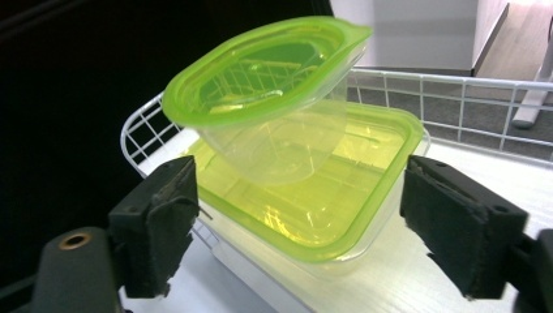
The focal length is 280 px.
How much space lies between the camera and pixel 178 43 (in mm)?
1171

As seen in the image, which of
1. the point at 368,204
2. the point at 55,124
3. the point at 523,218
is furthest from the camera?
the point at 55,124

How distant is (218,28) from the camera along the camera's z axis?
1283 millimetres

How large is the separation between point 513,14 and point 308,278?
2.340 m

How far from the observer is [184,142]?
1.104ft

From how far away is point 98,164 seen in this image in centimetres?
112.4

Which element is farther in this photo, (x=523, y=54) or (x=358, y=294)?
(x=523, y=54)

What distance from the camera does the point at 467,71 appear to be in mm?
1429

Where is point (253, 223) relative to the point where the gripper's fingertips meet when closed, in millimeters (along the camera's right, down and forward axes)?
(-20, 28, 34)

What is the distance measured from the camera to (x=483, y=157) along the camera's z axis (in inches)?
7.30

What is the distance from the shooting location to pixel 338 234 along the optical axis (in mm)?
130

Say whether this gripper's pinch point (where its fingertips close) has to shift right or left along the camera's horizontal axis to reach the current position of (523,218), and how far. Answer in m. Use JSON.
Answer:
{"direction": "right", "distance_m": 0.045}

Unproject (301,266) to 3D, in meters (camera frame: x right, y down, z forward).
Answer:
(0.016, 0.068, 0.173)

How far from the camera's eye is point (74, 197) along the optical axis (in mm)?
1097

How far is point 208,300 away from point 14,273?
3.531 ft

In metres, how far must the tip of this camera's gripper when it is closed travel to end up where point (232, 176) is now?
0.092

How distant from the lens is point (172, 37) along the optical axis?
1147mm

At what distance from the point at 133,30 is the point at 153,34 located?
73 mm

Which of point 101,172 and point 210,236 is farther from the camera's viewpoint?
point 101,172

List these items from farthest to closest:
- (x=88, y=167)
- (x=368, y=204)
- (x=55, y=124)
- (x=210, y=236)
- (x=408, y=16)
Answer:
(x=408, y=16)
(x=88, y=167)
(x=55, y=124)
(x=210, y=236)
(x=368, y=204)

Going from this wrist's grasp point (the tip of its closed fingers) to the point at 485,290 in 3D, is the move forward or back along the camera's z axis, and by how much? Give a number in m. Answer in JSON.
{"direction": "back", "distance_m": 0.046}

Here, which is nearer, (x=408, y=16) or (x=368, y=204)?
(x=368, y=204)

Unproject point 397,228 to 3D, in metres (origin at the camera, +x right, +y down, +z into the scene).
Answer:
(0.073, 0.044, 0.170)

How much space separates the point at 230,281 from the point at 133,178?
3.309 ft

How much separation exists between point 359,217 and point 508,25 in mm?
2209

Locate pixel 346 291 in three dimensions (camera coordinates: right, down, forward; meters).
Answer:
(0.038, 0.074, 0.154)

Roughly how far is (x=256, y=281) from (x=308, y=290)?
240 millimetres
